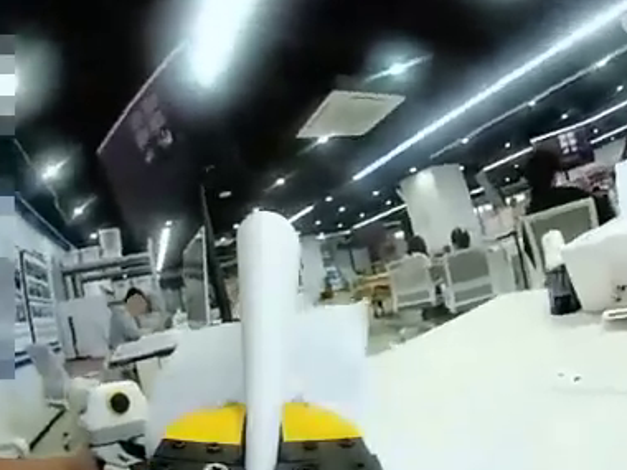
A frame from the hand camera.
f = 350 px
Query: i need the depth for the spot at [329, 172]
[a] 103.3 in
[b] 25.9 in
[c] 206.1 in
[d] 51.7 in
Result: c
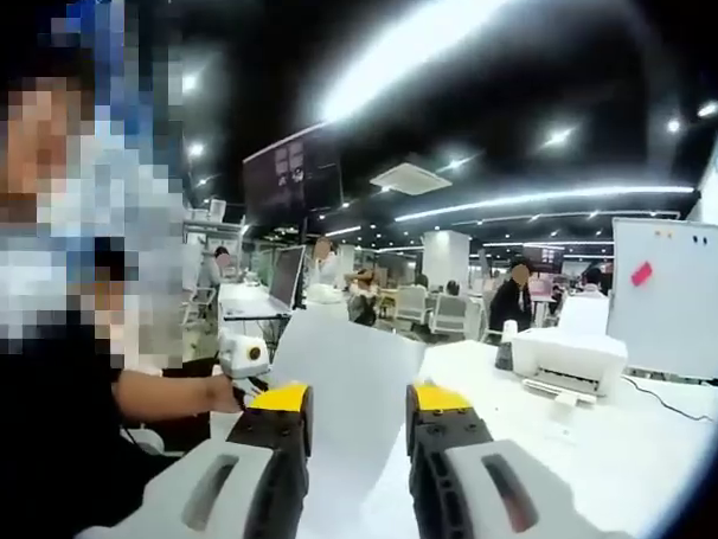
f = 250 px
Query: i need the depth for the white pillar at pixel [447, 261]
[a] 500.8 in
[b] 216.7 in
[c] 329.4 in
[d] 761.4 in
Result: b
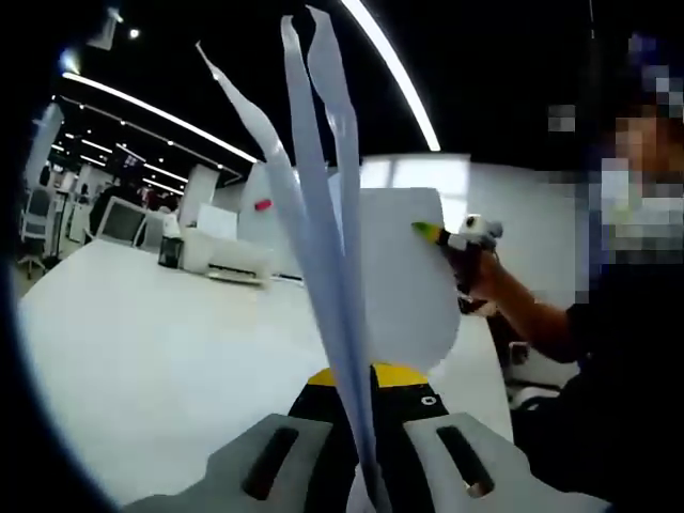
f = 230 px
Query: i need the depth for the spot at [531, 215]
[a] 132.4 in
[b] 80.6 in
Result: b
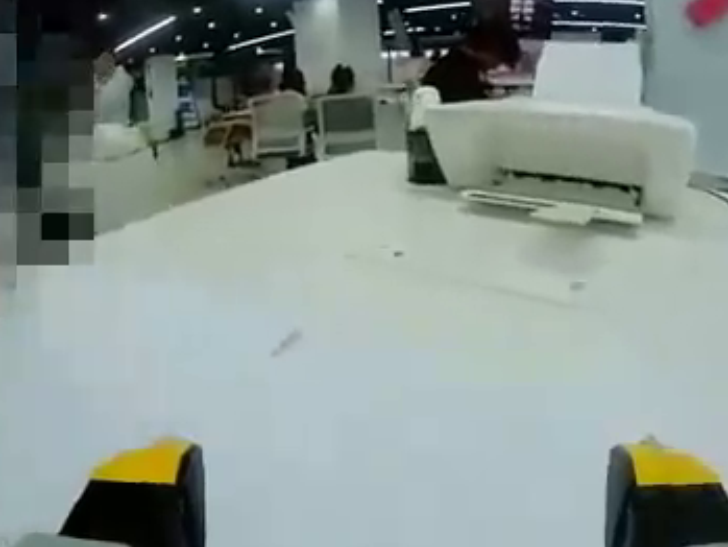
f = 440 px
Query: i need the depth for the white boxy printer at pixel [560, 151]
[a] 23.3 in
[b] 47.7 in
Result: a
